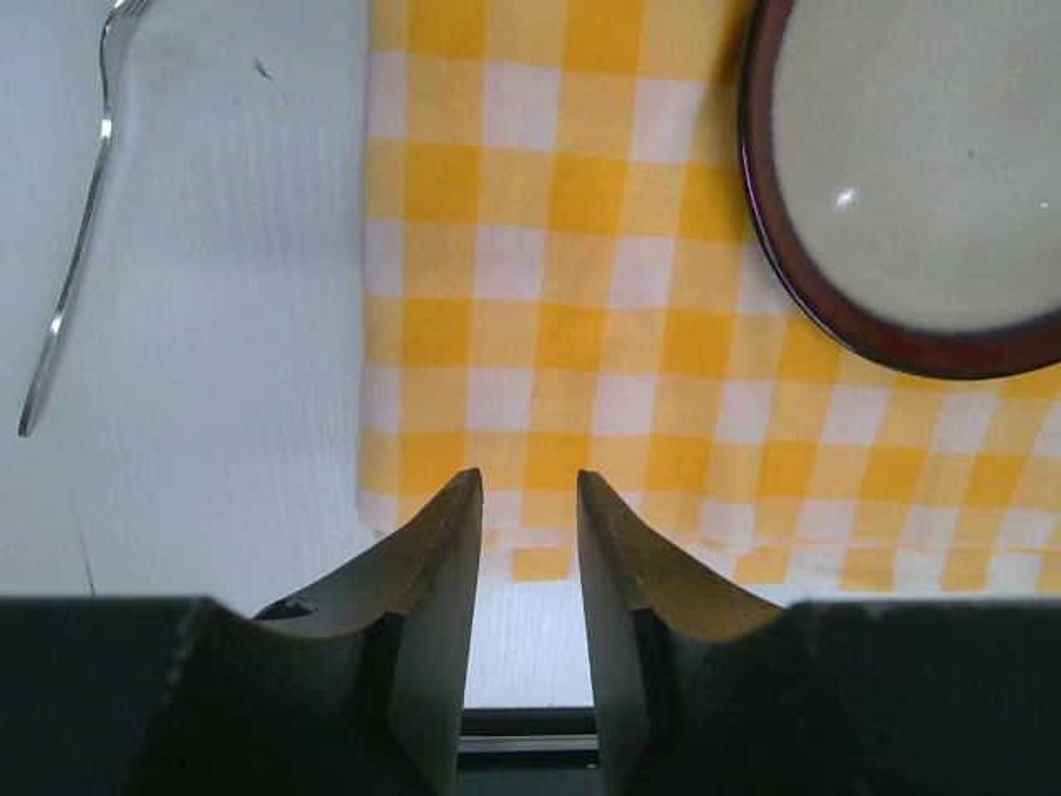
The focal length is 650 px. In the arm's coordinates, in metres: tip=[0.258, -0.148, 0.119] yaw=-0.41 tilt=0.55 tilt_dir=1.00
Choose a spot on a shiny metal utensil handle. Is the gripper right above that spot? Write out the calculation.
Shiny metal utensil handle: at (45, 360)
Where the gripper would land: (504, 363)
Offset right in the image ≈ -0.164 m
Offset up in the image ≈ 0.005 m
Image right, in the arm's axes = (cos(yaw), sin(yaw)) = (cos(-0.41), sin(-0.41)) = (0.917, -0.399)
Image up, in the arm's axes = (-sin(yaw), cos(yaw)) = (0.399, 0.917)
Move = offset right · image right + offset up · image up = -0.164 · (0.917, -0.399) + 0.005 · (0.399, 0.917) = (-0.148, 0.070) m
New position = tip + move = (0.258, -0.148) + (-0.148, 0.070) = (0.110, -0.078) m
Distance to move = √((-0.148)² + 0.070²) = 0.164 m
Lined up (within 0.02 m)? 0.164 ≥ 0.02, so no
